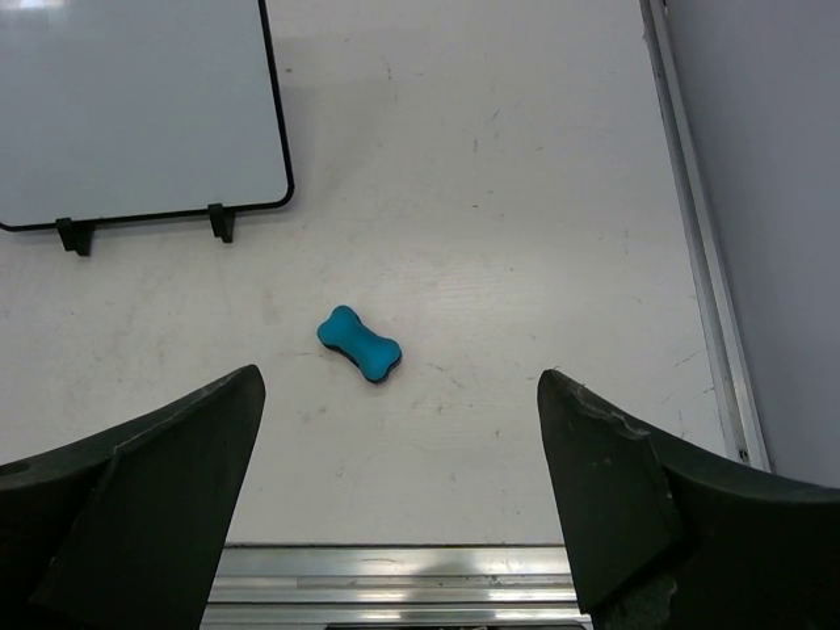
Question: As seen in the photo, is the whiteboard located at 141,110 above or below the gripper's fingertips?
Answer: above

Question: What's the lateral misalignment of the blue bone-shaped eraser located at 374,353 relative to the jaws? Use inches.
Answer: left by 1.3 inches

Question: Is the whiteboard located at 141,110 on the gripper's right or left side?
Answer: left

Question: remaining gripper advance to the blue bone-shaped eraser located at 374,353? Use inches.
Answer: about 6.7 inches

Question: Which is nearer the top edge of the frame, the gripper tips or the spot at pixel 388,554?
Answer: the gripper tips

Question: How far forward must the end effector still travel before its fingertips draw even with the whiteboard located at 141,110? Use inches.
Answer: about 13.7 inches

